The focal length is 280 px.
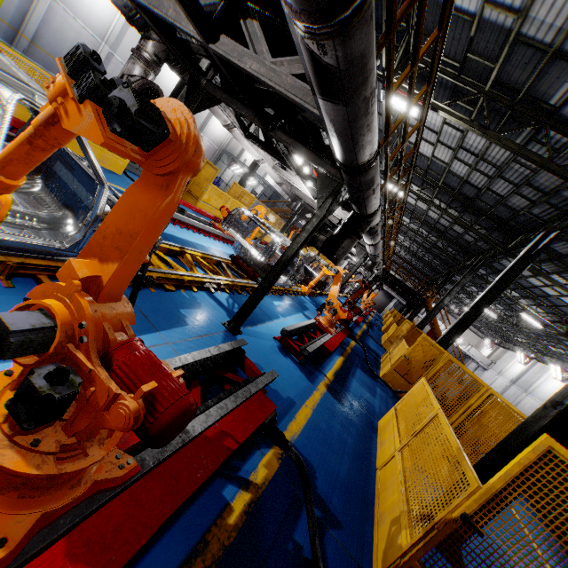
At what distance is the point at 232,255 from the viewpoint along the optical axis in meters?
9.05

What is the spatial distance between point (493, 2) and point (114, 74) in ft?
89.1

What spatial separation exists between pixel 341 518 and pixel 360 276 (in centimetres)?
5180

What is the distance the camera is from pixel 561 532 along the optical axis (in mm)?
8547

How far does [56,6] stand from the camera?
730 inches

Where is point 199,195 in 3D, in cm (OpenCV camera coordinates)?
(-403, -420, 1350)

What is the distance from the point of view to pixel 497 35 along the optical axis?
7184 mm

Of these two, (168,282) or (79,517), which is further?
(168,282)

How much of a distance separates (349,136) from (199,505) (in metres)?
3.55

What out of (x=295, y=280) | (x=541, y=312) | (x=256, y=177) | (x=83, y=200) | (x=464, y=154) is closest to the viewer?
(x=83, y=200)

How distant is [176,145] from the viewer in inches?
58.7

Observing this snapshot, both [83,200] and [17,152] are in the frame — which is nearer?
[17,152]

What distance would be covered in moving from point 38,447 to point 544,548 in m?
11.2

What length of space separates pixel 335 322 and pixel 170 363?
6.86 metres

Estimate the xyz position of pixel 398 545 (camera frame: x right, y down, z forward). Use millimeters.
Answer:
(1209, 2772, 3012)

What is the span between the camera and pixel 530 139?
9.09 meters

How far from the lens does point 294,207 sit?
44.7ft

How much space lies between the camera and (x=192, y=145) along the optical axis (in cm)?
150

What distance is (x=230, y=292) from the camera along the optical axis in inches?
287

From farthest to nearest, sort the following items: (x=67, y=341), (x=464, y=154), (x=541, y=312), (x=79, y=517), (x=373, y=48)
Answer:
1. (x=541, y=312)
2. (x=464, y=154)
3. (x=373, y=48)
4. (x=79, y=517)
5. (x=67, y=341)

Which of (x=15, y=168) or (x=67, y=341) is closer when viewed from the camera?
(x=67, y=341)

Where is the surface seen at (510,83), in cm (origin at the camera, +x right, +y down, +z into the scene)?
(641, -565, 802)

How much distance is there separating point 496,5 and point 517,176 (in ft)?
21.2
